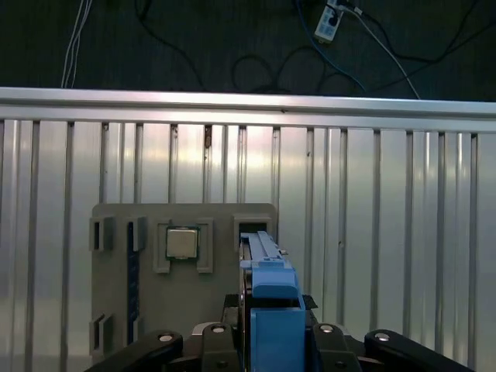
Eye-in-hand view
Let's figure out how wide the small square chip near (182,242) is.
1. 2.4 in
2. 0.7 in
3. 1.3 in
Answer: 3
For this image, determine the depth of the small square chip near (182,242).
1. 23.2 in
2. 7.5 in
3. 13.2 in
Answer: 3
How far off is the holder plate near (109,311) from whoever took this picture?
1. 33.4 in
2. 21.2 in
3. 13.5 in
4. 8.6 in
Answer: 3
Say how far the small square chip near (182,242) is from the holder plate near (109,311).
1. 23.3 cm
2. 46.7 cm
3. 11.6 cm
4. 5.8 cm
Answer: 3
